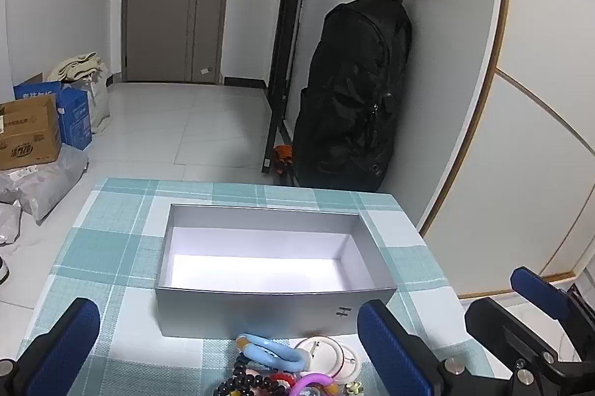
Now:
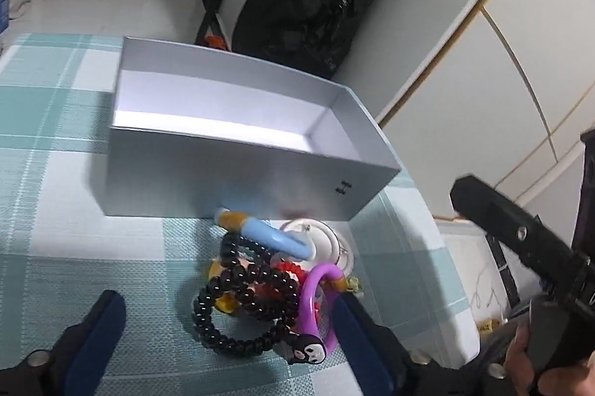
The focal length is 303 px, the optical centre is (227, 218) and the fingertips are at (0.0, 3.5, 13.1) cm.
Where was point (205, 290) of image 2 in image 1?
[217, 390]
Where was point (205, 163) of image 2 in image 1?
[227, 306]
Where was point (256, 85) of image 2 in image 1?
[283, 228]
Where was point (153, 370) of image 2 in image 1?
out of view
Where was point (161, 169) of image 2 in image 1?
[197, 310]
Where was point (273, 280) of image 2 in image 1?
[266, 385]
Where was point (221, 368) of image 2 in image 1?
out of view
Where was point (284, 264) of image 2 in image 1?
[276, 375]
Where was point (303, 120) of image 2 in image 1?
[329, 247]
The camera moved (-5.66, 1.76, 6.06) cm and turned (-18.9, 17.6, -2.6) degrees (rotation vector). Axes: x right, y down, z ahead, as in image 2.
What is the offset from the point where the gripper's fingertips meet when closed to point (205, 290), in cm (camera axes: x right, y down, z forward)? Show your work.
In image 1: (217, 390)
Lens distortion: large, but it has little effect on this depth
With the camera's turn undone = (217, 390) rotated by (18.9, -17.6, 2.6) degrees = (121, 278)
Parallax in x = 121 − 205 = -84 px
Pixels from centre = 121 − 227 = -106 px
Depth = (focal length × move right − pixels from centre × move ahead) / parallax = (303 × (-5.66) − (-106) × 6.06) / (-84) = (-1714.98 − (-642.36)) / (-84) = -1072.62 / (-84) = 12.8 cm
Right of the camera = (x − centre x) × depth / focal length = (205 − 227) × 12.8 / 303 = -0.9 cm
Down from the camera = (y − centre y) × depth / focal length = (290 − 218) × 12.8 / 303 = 3.0 cm
Offset = (right, down, depth) − fingertips = (-0.9, 3.0, 12.8) − (0.0, 3.5, 13.1) = (-0.9, -0.5, -0.3) cm
Between the fingers? yes
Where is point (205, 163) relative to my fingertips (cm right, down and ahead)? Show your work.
In image 1: (227, 306)
Lens distortion: small
With the camera's turn undone = (227, 306) rotated by (18.9, -17.6, 2.6) degrees = (130, 202)
Parallax in x = 130 − 205 = -75 px
Pixels from centre = 130 − 227 = -97 px
Depth = (focal length × move right − pixels from centre × move ahead) / parallax = (303 × (-5.66) − (-97) × 6.06) / (-75) = (-1714.98 − (-587.82)) / (-75) = -1127.16 / (-75) = 15.0 cm
Right of the camera = (x − centre x) × depth / focal length = (205 − 227) × 15.0 / 303 = -1.1 cm
Down from the camera = (y − centre y) × depth / focal length = (163 − 218) × 15.0 / 303 = -2.7 cm
Offset = (right, down, depth) − fingertips = (-1.1, -2.7, 15.0) − (0.0, 3.5, 13.1) = (-1.1, -6.2, 1.9) cm
Between the fingers? no
